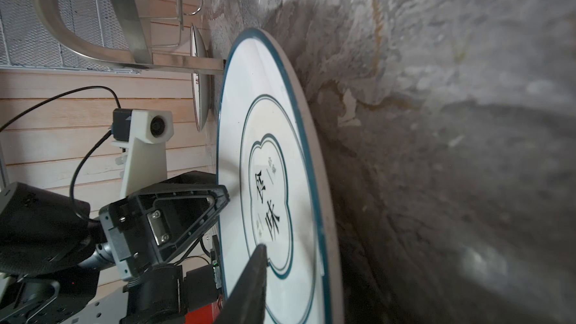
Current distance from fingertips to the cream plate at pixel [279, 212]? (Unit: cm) 3.4 centimeters away.
